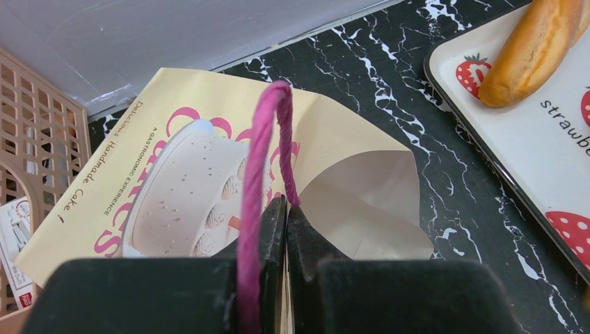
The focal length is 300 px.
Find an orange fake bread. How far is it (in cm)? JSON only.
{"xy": [535, 48], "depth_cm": 30.9}
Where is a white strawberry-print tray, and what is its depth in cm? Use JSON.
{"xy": [531, 136], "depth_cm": 33.1}
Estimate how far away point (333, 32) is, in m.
0.415
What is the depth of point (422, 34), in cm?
39.9
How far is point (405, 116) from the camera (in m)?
0.360
